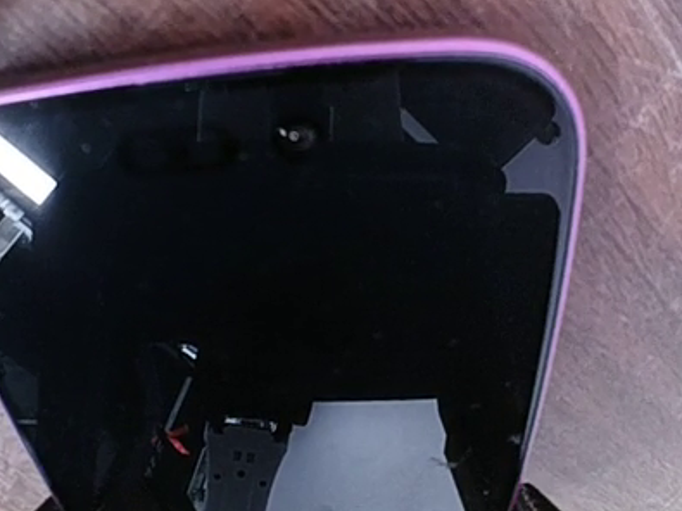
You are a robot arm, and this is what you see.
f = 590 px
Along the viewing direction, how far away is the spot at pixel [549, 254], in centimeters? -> Roughly 7.1 centimeters
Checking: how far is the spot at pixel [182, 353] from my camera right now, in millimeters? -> Roughly 73 millimeters
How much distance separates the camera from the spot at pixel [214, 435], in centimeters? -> Roughly 8.0 centimeters
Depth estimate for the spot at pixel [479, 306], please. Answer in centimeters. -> Roughly 7.4 centimeters
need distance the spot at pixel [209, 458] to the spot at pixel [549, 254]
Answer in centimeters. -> Roughly 5.6 centimeters
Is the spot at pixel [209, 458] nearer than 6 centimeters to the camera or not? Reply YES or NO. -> NO
